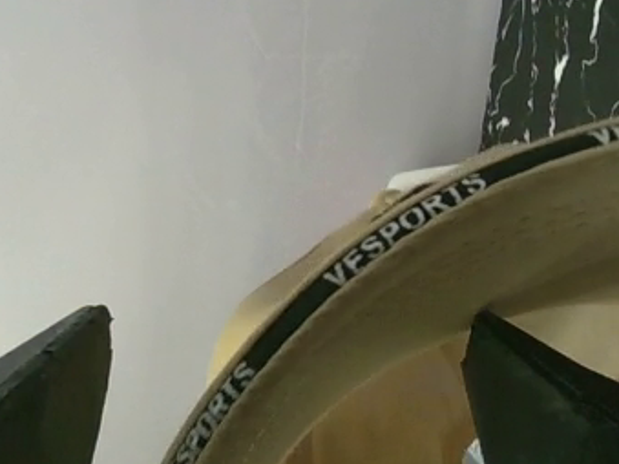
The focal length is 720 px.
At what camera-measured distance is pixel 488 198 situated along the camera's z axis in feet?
0.33

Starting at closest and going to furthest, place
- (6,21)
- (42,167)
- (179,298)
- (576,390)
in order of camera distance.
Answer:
(576,390) < (6,21) < (42,167) < (179,298)

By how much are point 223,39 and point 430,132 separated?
0.27 metres

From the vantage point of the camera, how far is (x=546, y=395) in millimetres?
98

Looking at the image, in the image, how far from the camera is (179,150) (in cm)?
73.7

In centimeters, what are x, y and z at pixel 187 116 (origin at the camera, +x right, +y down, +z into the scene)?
(-12.5, -11.8, 72.6)

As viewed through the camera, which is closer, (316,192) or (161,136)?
(161,136)

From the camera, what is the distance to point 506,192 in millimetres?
101

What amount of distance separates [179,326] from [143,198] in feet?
0.53

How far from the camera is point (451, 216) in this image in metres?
0.10

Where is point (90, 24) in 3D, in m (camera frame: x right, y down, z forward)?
(-0.206, -0.195, 0.664)

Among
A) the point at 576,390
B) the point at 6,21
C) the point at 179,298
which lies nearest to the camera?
the point at 576,390

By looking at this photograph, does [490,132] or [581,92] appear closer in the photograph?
[581,92]

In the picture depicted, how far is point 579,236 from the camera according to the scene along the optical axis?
11.5 cm

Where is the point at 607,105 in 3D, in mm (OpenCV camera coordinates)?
(267, -114, 646)

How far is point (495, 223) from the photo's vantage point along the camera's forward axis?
0.349 ft

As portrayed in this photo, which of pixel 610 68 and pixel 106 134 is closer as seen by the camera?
pixel 610 68

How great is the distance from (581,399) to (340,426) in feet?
0.66

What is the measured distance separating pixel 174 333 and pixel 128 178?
19.2cm

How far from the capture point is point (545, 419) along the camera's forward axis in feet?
0.33

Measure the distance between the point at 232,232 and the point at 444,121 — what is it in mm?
276

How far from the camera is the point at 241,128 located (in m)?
0.75

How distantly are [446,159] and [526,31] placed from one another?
0.17 m
